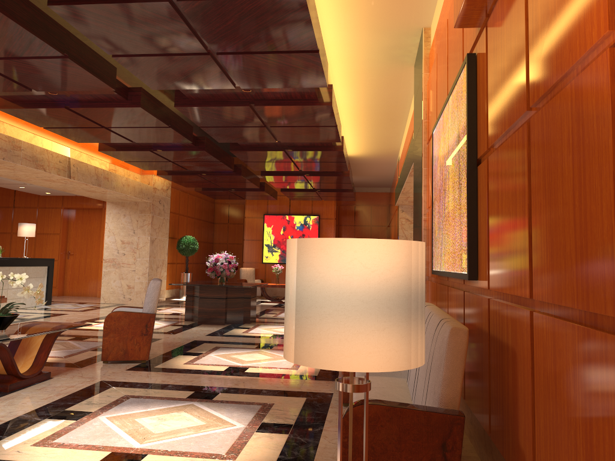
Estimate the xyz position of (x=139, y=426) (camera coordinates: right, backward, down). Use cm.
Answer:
(-122, -386, 158)

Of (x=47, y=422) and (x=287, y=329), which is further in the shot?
(x=47, y=422)

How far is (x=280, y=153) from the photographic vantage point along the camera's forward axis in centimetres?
1027

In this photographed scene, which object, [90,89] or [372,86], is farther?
[372,86]

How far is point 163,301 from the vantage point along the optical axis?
50.2ft

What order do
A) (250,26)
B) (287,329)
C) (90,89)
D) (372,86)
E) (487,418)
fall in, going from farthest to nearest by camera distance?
(372,86)
(90,89)
(250,26)
(487,418)
(287,329)

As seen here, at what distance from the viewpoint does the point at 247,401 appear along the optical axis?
4.62 metres

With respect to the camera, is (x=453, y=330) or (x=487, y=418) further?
(x=487, y=418)

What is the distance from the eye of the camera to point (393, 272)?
1.14 m

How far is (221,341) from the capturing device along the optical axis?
800cm

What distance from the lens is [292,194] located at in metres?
16.3

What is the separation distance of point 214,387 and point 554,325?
386 centimetres

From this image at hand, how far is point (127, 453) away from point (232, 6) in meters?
3.38

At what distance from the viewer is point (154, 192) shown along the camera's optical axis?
14.7 metres

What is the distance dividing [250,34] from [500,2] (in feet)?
8.66

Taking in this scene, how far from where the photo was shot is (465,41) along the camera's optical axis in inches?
152

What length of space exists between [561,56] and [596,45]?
271mm

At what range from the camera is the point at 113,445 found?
3.45 m

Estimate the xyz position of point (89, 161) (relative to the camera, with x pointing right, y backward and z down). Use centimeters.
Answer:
(-489, -1191, -108)

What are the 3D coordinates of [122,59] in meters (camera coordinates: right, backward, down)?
(-1.93, -5.56, -1.57)

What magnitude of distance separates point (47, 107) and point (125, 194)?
5560mm

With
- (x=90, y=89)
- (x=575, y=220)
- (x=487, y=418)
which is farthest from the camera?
(x=90, y=89)

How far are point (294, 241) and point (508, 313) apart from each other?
170cm
